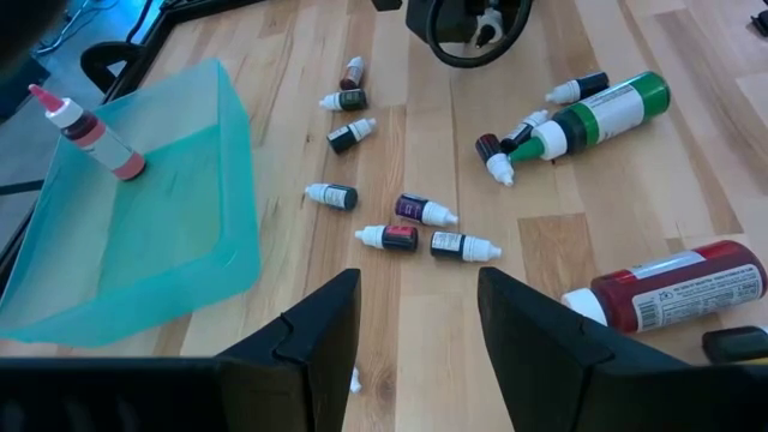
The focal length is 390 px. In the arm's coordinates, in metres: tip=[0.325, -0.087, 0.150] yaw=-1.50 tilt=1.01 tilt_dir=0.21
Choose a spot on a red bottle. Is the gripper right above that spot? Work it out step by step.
Red bottle: at (672, 286)
Spot straight below the gripper: (462, 405)
Offset right in the image ~ 0.119 m
Offset up in the image ~ 0.045 m
Image right, in the arm's axes = (cos(yaw), sin(yaw)) = (cos(-1.50), sin(-1.50)) = (0.071, -0.997)
Image up, in the arm's axes = (-sin(yaw), cos(yaw)) = (0.997, 0.071)
Move = offset right * image right + offset up * image up = 0.119 * (0.071, -0.997) + 0.045 * (0.997, 0.071) = (0.053, -0.115) m
Goal = tip + move = (0.325, -0.087) + (0.053, -0.115) = (0.378, -0.202) m
Length of the move = sqrt(0.053**2 + (-0.115)**2) = 0.127 m
Lined up (within 0.02 m)? 0.127 >= 0.02, so no
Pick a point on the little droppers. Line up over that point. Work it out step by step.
Little droppers: at (419, 210)
Spot straight below the gripper: (462, 405)
Offset right in the image ~ -0.016 m
Offset up in the image ~ 0.132 m
Image right, in the arm's axes = (cos(yaw), sin(yaw)) = (cos(-1.50), sin(-1.50)) = (0.071, -0.997)
Image up, in the arm's axes = (-sin(yaw), cos(yaw)) = (0.997, 0.071)
Move = offset right * image right + offset up * image up = -0.016 * (0.071, -0.997) + 0.132 * (0.997, 0.071) = (0.130, 0.025) m
Goal = tip + move = (0.325, -0.087) + (0.130, 0.025) = (0.455, -0.062) m
Length of the move = sqrt(0.130**2 + 0.025**2) = 0.132 m
Lined up before the move (within 0.02 m)? 0.132 >= 0.02, so no
